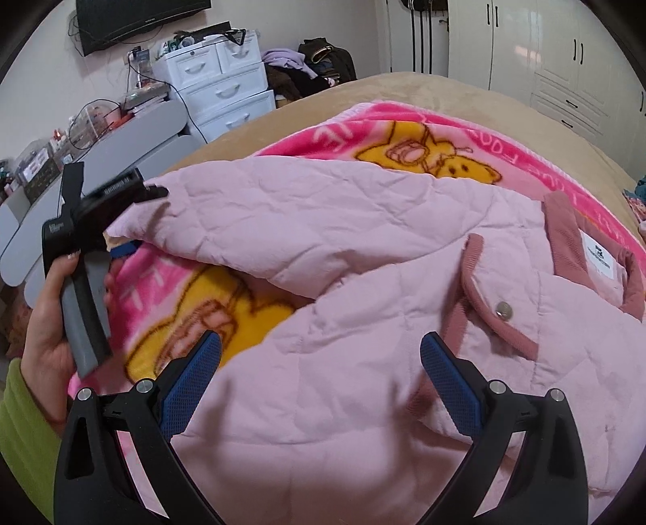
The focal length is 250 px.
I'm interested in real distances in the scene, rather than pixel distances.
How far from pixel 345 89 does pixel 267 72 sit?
0.793m

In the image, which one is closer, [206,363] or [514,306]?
[206,363]

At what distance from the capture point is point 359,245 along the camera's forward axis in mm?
188

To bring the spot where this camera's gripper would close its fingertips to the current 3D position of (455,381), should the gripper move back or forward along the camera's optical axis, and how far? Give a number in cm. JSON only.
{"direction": "back", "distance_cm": 5.5}

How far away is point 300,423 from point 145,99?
135.7 centimetres

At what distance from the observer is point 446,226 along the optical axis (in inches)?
8.19

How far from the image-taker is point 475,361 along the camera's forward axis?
0.388ft

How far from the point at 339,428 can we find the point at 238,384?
7.0 cm

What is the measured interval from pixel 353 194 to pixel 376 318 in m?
0.127

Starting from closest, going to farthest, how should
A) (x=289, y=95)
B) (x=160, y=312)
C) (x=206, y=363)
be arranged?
(x=206, y=363) → (x=160, y=312) → (x=289, y=95)

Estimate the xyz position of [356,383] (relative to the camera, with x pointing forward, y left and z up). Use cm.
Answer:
(14.0, -2.2, -7.3)

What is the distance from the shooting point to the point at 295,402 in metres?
0.134

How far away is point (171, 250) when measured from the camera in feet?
0.778

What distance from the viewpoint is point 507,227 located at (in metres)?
0.202

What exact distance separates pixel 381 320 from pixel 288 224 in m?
0.110

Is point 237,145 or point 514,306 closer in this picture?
point 514,306

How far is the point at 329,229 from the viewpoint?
0.200 metres

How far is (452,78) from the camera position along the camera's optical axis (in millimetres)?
1529

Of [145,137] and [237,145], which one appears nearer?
[237,145]

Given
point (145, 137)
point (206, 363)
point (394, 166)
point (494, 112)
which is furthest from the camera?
point (145, 137)

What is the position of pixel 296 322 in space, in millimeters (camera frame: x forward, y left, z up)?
(171, 17, -40)

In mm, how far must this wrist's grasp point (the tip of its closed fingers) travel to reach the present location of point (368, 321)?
45

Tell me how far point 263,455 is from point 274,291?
0.141 metres

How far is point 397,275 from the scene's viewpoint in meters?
0.180

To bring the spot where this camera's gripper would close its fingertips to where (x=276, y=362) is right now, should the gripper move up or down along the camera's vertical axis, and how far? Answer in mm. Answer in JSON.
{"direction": "down", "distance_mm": 26}

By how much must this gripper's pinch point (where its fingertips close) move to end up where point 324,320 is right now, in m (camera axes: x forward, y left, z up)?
(0.038, -0.002, -0.001)

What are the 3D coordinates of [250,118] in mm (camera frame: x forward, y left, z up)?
(1191, 400, 836)
